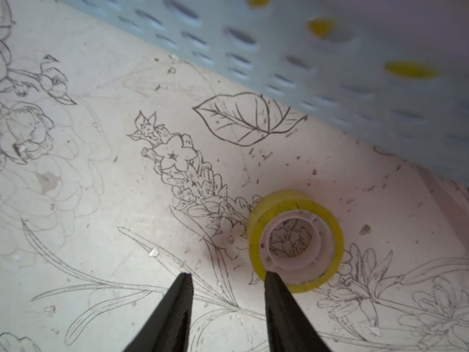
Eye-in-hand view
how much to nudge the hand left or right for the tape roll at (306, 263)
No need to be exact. right 4 cm
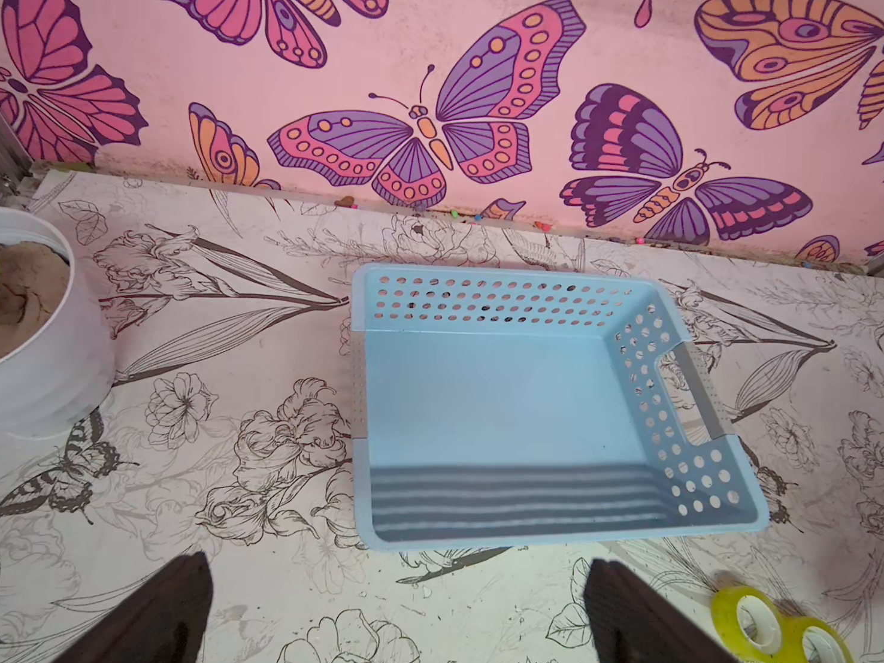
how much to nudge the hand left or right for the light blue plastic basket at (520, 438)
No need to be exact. right 11 cm
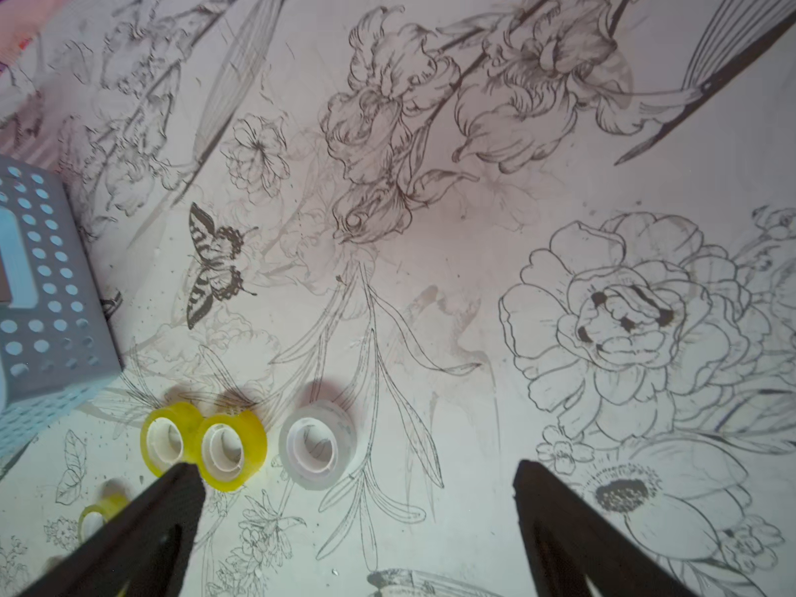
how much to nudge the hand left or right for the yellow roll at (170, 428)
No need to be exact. left 15 cm
